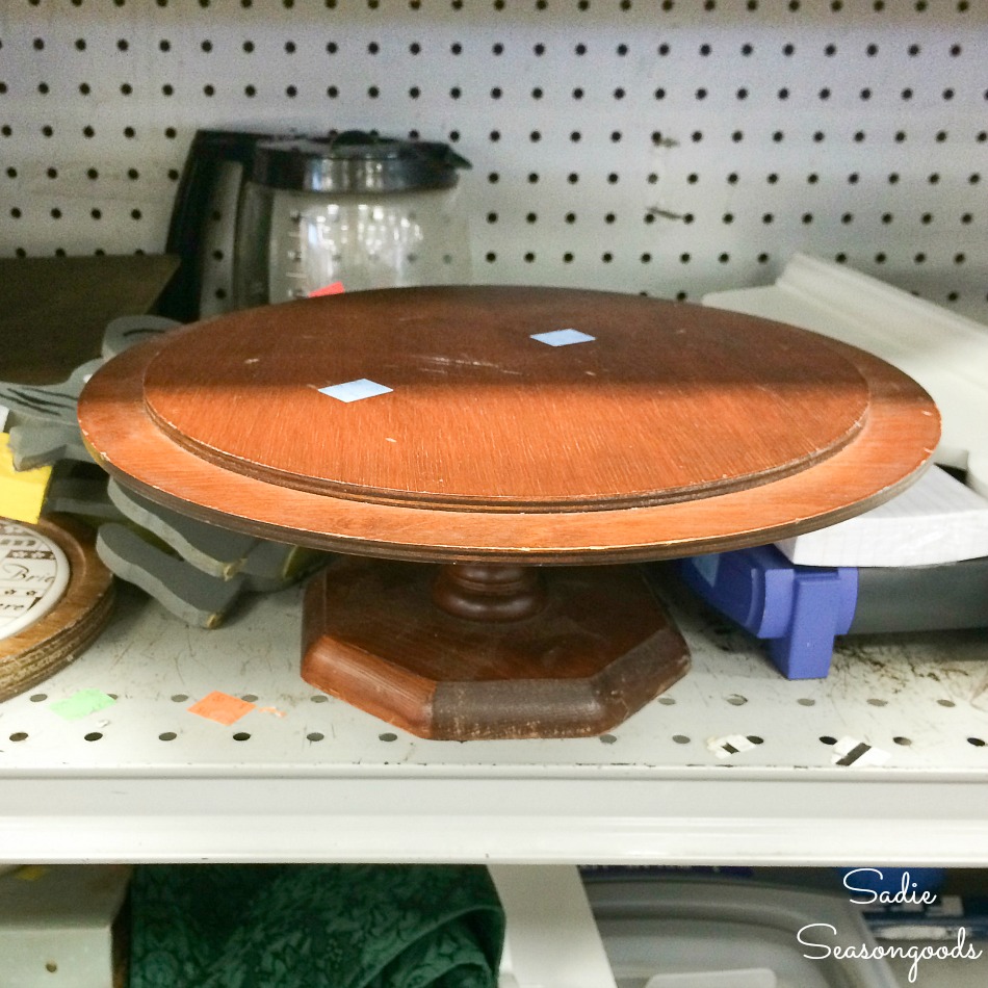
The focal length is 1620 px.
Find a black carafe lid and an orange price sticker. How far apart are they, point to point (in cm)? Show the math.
Black carafe lid: at (355, 163), depth ≈ 95.2 cm
Orange price sticker: at (222, 707), depth ≈ 80.2 cm
Difference in the image plane ≈ 30.5 cm
Depth difference = 95.2 - 80.2 = 15.0 cm
Distance = √(difference in the image plane² + depth difference²) = √(30.5² + 15.0²) = 34.0 cm
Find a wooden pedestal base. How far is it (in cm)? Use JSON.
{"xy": [489, 646], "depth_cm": 81.5}
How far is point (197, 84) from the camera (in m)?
1.109
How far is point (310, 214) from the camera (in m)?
1.013
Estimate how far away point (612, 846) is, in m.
0.752
